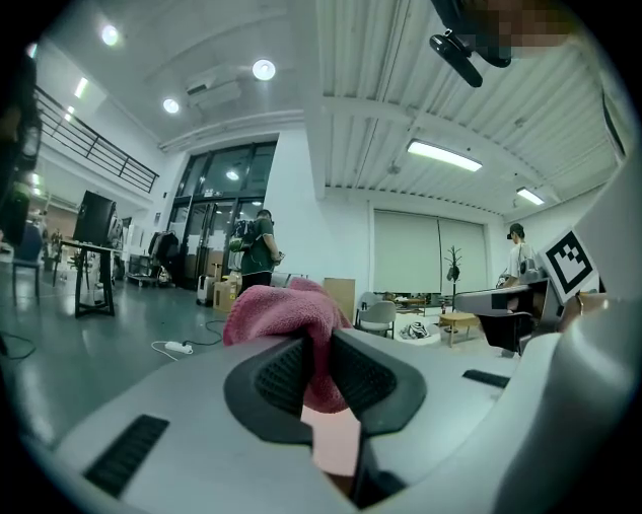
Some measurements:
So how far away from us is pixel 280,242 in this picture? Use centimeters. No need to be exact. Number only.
310

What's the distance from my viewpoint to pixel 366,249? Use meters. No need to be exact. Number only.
3.12

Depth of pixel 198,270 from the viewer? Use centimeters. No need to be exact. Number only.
331

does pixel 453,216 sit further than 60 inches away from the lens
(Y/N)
Y

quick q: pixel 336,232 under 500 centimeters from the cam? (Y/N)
Y

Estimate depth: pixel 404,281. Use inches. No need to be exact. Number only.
124

